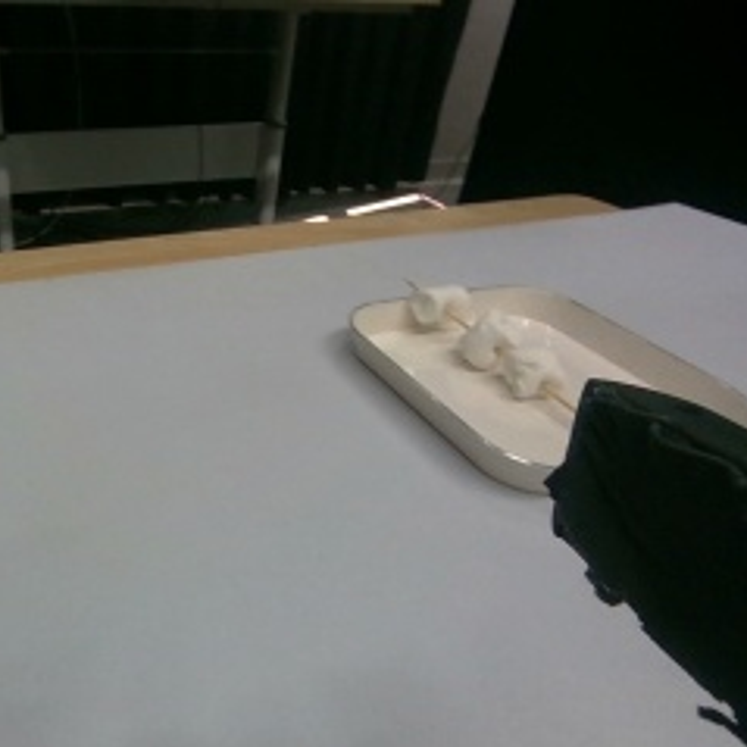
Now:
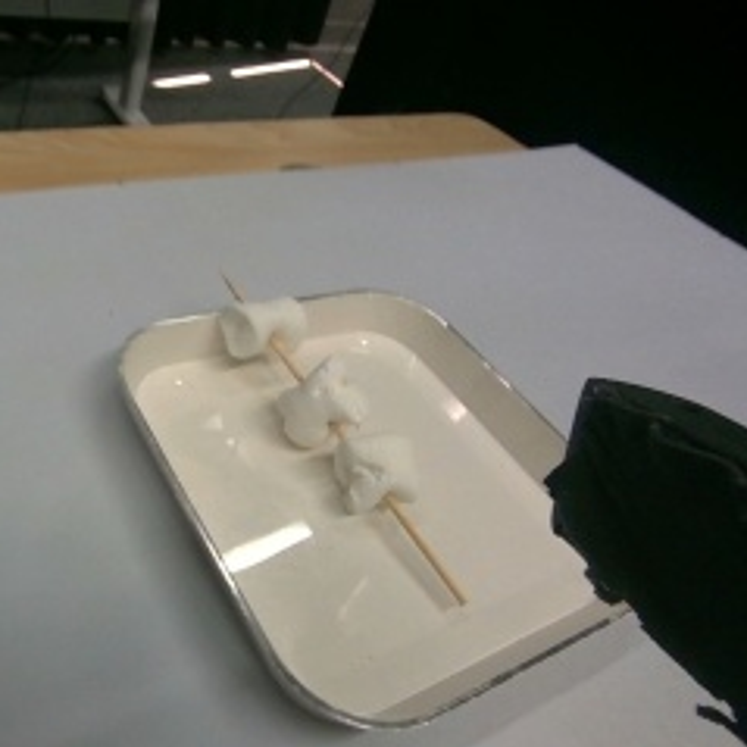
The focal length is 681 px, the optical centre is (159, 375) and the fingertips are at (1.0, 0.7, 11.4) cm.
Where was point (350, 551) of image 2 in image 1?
[523, 418]
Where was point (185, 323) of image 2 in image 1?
[387, 303]
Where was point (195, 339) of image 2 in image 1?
[394, 316]
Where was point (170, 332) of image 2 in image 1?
[378, 308]
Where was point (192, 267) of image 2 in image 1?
[378, 287]
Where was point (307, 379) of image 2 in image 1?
[476, 325]
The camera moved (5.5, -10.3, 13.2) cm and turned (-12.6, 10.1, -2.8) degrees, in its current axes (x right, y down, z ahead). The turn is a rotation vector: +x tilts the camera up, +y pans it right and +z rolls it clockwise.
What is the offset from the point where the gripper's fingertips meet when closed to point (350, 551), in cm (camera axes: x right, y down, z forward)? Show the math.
Match in image 1: (523, 418)
Lens distortion: small
Corrected for the turn = (523, 418) rotated by (12.6, -10.1, 2.8) degrees = (384, 283)
Shift in y = 283 - 551 = -268 px
Pixels from centre = 283 - 375 = -92 px
Depth = (focal length · move down - pixels from centre · move ahead) / shift = (681 · (-10.3) - (-92) · 13.2) / (-268) = (-7014.3 - (-1214.4)) / (-268) = -5799.9 / (-268) = 21.6 cm
Right of the camera = (x - centre x) · depth / focal length = (350 - 159) · 21.6 / 681 = 6.1 cm
Down from the camera = (y - centre y) · depth / focal length = (551 - 375) · 21.6 / 681 = 5.6 cm
Offset = (right, down, depth) - fingertips = (6.1, 5.6, 21.6) - (1.0, 0.7, 11.4) = (5.1, 4.9, 10.2) cm
Between the fingers? no
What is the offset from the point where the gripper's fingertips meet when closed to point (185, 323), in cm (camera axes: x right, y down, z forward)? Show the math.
Match in image 1: (387, 303)
Lens distortion: small
Corrected for the turn = (387, 303) rotated by (12.6, -10.1, 2.8) degrees = (274, 160)
Shift in y = 160 - 323 = -163 px
Pixels from centre = 160 - 375 = -215 px
Depth = (focal length · move down - pixels from centre · move ahead) / shift = (681 · (-10.3) - (-215) · 13.2) / (-163) = (-7014.3 - (-2838)) / (-163) = -4176.3 / (-163) = 25.6 cm
Right of the camera = (x - centre x) · depth / focal length = (185 - 159) · 25.6 / 681 = 1.0 cm
Down from the camera = (y - centre y) · depth / focal length = (323 - 375) · 25.6 / 681 = -2.0 cm
Offset = (right, down, depth) - fingertips = (1.0, -2.0, 25.6) - (1.0, 0.7, 11.4) = (0.0, -2.7, 14.2) cm
Between the fingers? no
